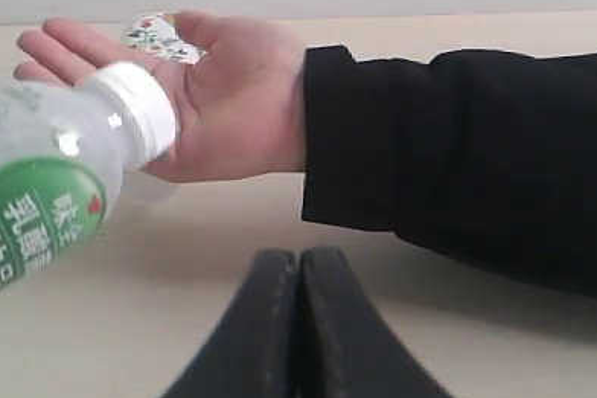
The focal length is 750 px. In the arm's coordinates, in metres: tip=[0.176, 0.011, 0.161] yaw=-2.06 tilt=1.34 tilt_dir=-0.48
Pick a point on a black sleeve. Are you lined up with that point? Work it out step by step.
Black sleeve: at (535, 173)
Where the gripper would land if it went straight down: below the picture
Gap right in the picture ≈ 0.104 m
Gap up in the picture ≈ 0.165 m
Picture right, in the arm's axes = (cos(yaw), sin(yaw)) = (cos(-2.06), sin(-2.06)) = (-0.470, -0.883)
Picture up, in the arm's axes = (-sin(yaw), cos(yaw)) = (0.883, -0.470)
Move = gap right × picture right + gap up × picture up = 0.104 × (-0.470, -0.883) + 0.165 × (0.883, -0.470) = (0.097, -0.169) m
New position = tip + move = (0.176, 0.011) + (0.097, -0.169) = (0.273, -0.158) m
Length of the move = √(0.097² + (-0.169)²) = 0.195 m
Lined up (within 0.02 m)? 0.195 ≥ 0.02, so no
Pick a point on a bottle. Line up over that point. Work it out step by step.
Bottle: at (19, 194)
Where the gripper would land if it went straight down: below the picture
Gap right in the picture ≈ -0.080 m
Gap up in the picture ≈ 0.086 m
Picture right, in the arm's axes = (cos(yaw), sin(yaw)) = (cos(-2.06), sin(-2.06)) = (-0.470, -0.883)
Picture up, in the arm's axes = (-sin(yaw), cos(yaw)) = (0.883, -0.470)
Move = gap right × picture right + gap up × picture up = -0.080 × (-0.470, -0.883) + 0.086 × (0.883, -0.470) = (0.114, 0.030) m
New position = tip + move = (0.176, 0.011) + (0.114, 0.030) = (0.290, 0.041) m
Length of the move = √(0.114² + 0.030²) = 0.118 m
Lined up before the move (within 0.02 m)? 0.118 ≥ 0.02, so no
